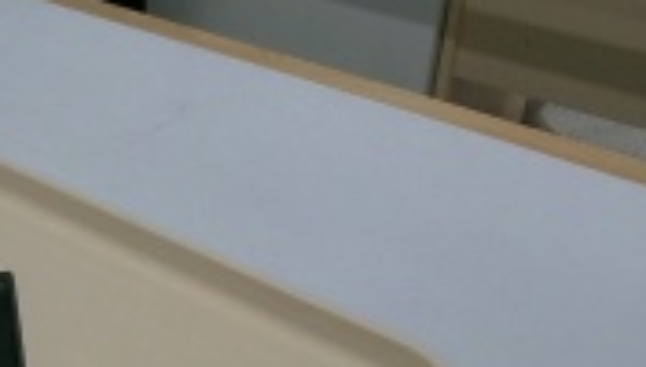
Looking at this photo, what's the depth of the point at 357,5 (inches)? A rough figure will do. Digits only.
62
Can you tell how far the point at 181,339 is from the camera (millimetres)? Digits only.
252
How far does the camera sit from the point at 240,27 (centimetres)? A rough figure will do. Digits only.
174
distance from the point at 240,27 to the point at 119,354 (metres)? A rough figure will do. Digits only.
1.55
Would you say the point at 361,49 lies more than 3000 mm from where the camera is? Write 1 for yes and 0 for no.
0
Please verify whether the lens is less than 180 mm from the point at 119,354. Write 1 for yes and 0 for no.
0
